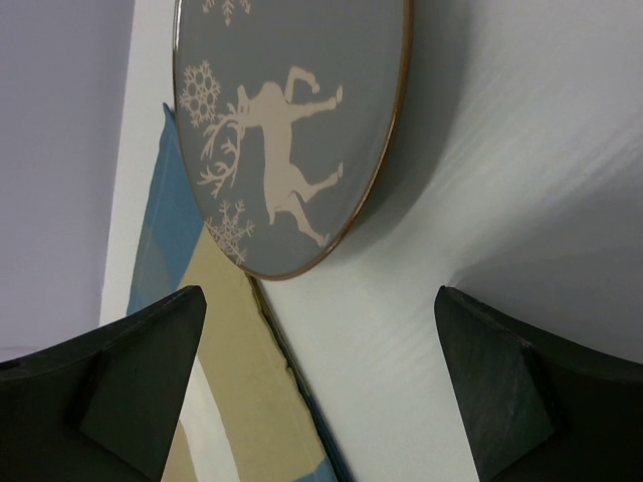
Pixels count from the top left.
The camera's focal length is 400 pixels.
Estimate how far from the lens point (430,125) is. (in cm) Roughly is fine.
14
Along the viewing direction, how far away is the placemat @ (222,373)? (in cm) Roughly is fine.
32
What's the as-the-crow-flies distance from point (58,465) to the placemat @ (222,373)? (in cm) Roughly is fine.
26
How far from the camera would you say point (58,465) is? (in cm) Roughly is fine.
7
